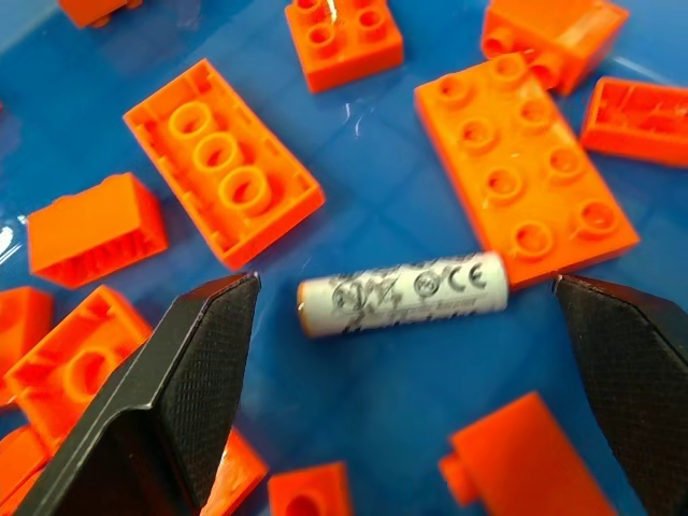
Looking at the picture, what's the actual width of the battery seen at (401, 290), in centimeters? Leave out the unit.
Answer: 1.4
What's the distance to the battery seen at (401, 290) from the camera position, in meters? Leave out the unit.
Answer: 0.097
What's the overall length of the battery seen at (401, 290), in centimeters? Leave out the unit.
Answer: 4.8
